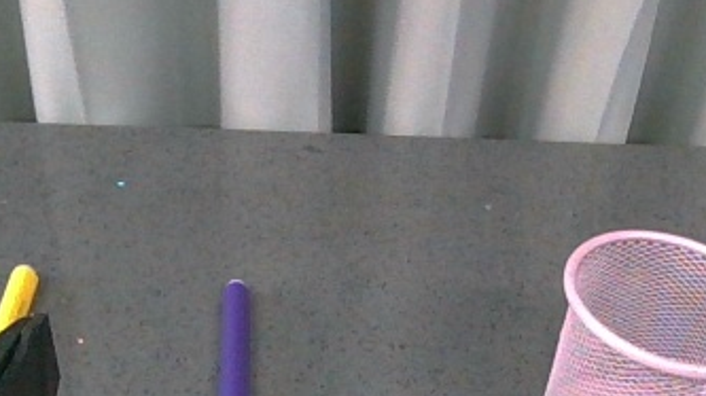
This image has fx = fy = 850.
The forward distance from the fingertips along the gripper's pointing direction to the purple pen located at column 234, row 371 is 243mm.
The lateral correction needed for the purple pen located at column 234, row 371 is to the left.
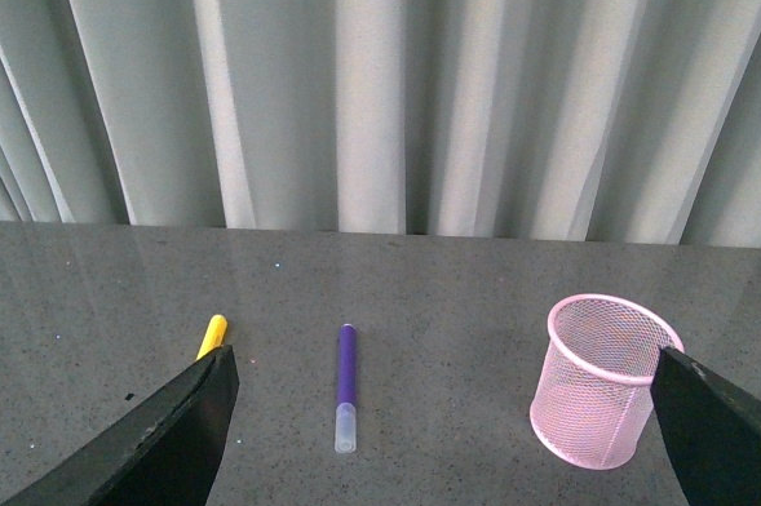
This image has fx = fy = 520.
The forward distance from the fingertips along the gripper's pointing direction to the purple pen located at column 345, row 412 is 207mm.
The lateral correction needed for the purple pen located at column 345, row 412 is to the left.
